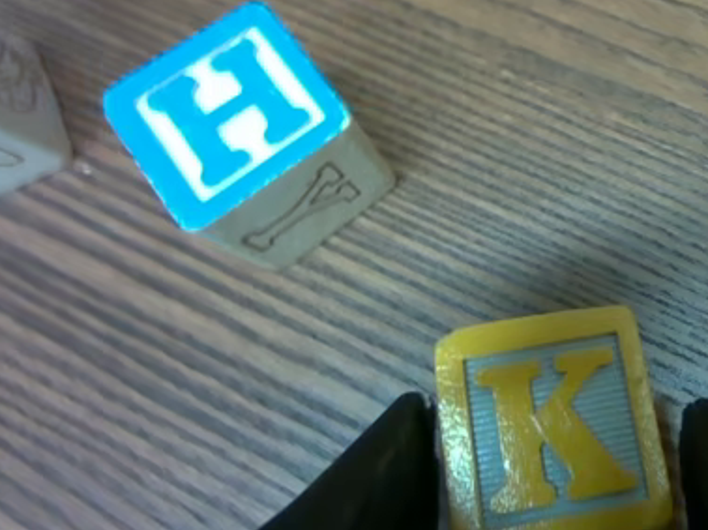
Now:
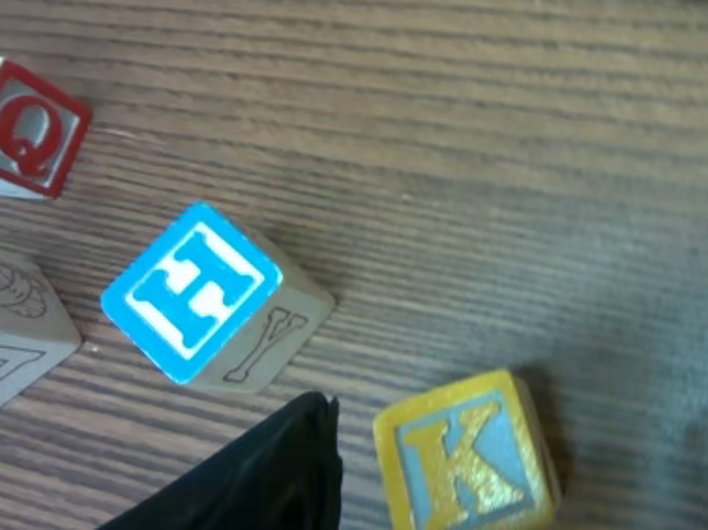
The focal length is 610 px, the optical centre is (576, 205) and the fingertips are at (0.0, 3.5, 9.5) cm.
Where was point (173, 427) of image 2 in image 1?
[164, 289]
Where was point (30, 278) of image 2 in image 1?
[25, 64]
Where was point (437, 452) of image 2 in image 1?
[521, 403]
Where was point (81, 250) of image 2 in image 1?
[93, 48]
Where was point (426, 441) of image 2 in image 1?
[507, 385]
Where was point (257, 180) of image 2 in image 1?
[325, 13]
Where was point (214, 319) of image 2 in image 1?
[248, 156]
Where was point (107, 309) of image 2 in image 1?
[110, 114]
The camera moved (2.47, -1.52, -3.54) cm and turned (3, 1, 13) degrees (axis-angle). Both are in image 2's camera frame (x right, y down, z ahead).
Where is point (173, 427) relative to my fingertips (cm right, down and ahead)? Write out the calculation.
In image 1: (164, 289)
Lens distortion: small, but there's too little parallax to triangulate reliably
Depth: about 15.1 cm
Right of the camera: about -10.1 cm
Down from the camera: about 5.6 cm
Offset = (right, down, depth) - fingertips = (-10.1, 5.6, 15.1) - (0.0, 3.5, 9.5) = (-10.1, 2.1, 5.6) cm
Would the fingertips close on that exact spot? no
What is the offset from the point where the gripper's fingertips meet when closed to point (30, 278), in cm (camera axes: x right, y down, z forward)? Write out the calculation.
In image 1: (25, 64)
Lens distortion: small
Without the rotation = (25, 64) rotated by (-3, -1, -13) degrees = (-6, 225)
Parallax in y = 225 - 278 = -53 px
Pixels from centre = 225 - 205 = 20 px
Depth = (focal length * move down - pixels from centre * move ahead) / parallax = (610 * (-1.52) - 20 * (-3.54)) / (-53) = (-927.2 - (-70.8)) / (-53) = -856.4 / (-53) = 16.2 cm
Right of the camera: about -14.7 cm
Down from the camera: about 2.0 cm
Offset = (right, down, depth) - fingertips = (-14.7, 2.0, 16.2) - (0.0, 3.5, 9.5) = (-14.7, -1.5, 6.7) cm
Would the fingertips close on that exact spot? no
